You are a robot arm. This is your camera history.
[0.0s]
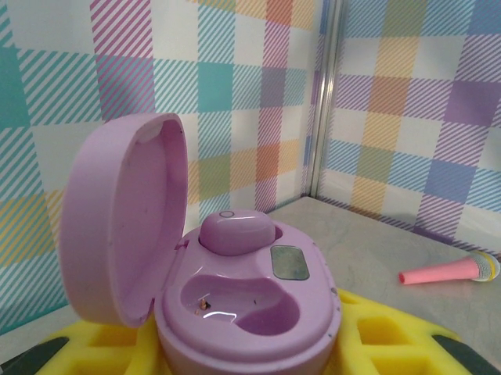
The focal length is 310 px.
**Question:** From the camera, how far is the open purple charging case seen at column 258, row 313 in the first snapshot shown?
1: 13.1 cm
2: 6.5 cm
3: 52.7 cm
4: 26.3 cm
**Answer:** 2

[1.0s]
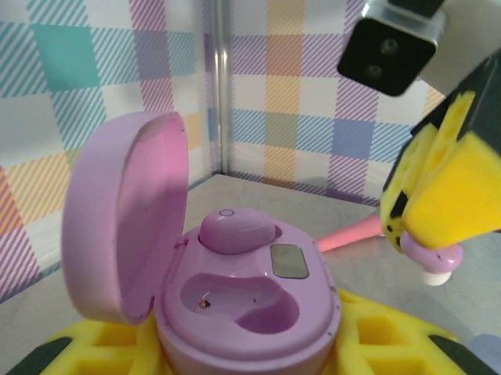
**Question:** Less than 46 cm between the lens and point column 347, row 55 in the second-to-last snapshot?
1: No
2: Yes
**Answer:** 1

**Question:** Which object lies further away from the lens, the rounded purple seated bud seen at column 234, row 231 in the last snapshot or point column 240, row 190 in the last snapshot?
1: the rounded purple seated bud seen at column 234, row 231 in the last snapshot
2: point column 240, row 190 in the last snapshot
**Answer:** 2

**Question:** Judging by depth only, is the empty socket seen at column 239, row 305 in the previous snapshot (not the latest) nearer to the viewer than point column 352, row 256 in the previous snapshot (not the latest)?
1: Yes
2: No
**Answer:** 1

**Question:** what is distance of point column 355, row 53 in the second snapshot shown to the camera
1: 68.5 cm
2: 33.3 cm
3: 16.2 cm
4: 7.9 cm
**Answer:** 3

